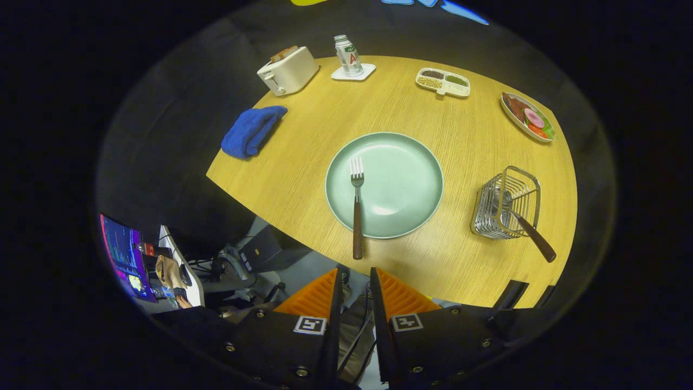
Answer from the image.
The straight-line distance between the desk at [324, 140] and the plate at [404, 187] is 216 mm.
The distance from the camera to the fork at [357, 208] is 285 mm.
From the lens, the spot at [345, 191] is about 319 mm away.
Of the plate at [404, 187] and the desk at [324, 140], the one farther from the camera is the desk.
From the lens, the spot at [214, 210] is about 938 mm away.
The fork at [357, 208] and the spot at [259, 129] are 355 mm apart.
